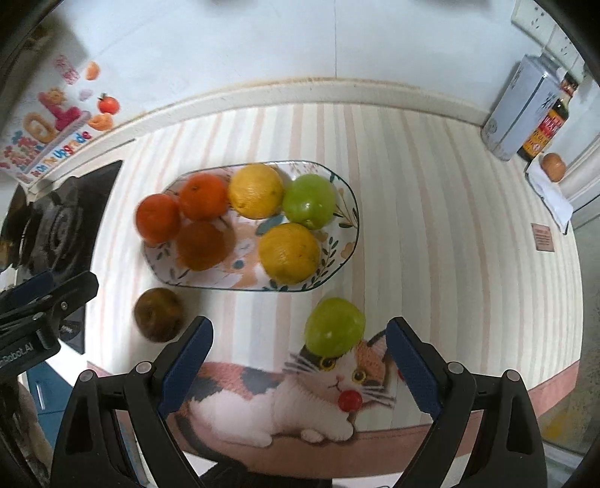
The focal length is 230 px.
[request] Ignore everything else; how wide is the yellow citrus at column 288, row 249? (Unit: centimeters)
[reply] Approximately 5.5cm.
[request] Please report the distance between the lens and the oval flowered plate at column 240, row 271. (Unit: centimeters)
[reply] Approximately 25.6cm.
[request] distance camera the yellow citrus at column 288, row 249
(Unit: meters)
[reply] Approximately 0.206m.
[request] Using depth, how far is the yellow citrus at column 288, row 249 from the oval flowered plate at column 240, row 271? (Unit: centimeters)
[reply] Approximately 7.9cm.
